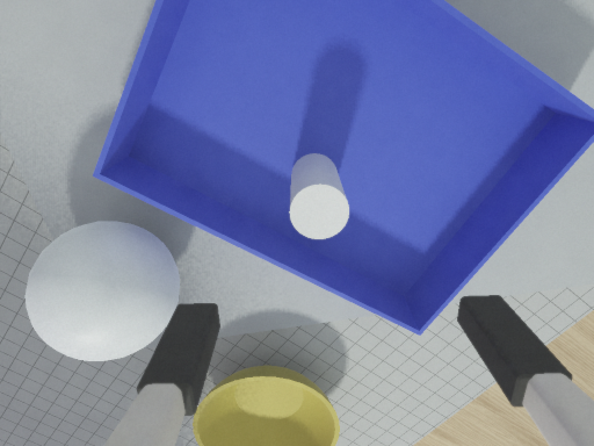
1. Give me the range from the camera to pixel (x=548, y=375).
73 mm
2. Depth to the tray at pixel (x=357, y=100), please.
178 mm
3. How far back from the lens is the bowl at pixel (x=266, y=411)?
266 mm
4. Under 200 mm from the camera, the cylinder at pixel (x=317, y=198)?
yes
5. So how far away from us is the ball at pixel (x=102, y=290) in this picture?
155 mm
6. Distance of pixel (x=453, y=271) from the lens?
194 mm
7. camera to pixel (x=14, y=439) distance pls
284 mm
